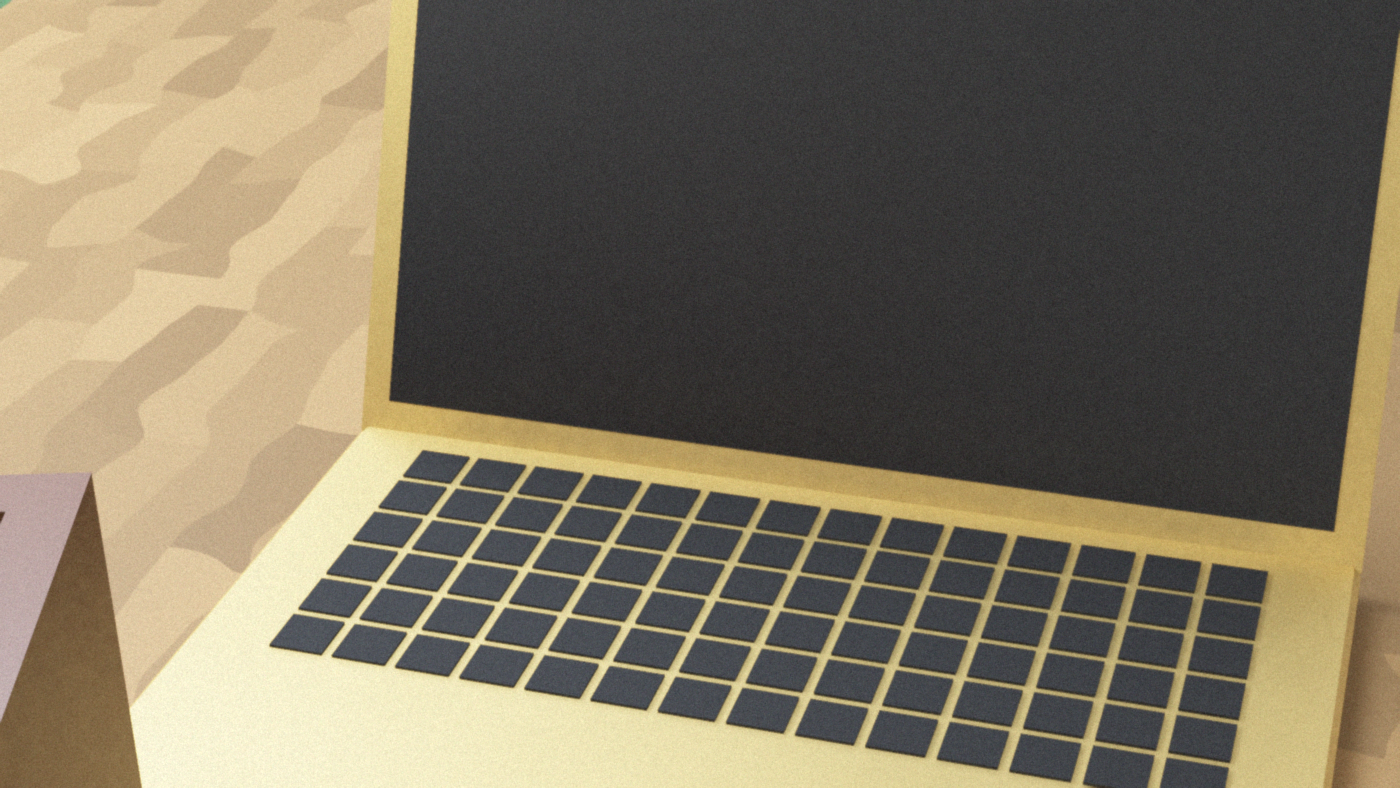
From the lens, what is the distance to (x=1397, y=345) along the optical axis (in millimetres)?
866

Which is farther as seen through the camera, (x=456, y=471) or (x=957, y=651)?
(x=456, y=471)

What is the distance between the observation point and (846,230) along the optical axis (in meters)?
0.754

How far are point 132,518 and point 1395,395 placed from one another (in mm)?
415

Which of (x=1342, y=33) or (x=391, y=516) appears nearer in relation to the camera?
(x=1342, y=33)

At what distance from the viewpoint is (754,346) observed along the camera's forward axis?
0.766 metres

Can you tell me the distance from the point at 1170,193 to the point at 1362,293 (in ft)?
0.201

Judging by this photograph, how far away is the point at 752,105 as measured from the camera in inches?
29.82

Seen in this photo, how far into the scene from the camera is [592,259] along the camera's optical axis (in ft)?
2.551

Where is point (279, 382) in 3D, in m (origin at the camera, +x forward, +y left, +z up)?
(0.858, 0.144, 0.004)

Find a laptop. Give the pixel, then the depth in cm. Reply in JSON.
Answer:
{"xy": [838, 407], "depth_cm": 76.1}

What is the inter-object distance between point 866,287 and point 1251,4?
0.456 feet

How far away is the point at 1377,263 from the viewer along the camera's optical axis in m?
0.712

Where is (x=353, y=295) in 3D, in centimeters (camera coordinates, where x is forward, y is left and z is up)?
(91.5, 12.7, 3.6)

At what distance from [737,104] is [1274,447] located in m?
0.189

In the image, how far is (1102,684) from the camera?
26.61 inches

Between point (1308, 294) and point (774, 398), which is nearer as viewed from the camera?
point (1308, 294)

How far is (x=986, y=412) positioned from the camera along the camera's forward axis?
0.748 meters
